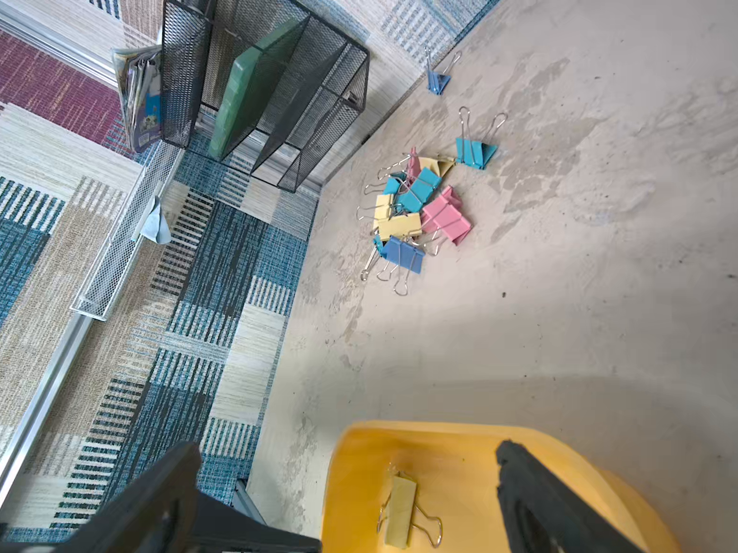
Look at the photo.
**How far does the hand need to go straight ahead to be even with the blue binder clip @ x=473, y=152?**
12.3 inches

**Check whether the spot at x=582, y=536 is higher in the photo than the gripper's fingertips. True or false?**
false

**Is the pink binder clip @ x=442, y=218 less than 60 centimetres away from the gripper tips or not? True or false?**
true

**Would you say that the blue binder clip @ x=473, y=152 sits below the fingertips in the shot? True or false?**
false

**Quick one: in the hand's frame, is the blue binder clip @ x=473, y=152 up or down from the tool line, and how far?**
up by 1.9 inches

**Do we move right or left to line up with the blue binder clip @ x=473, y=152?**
right

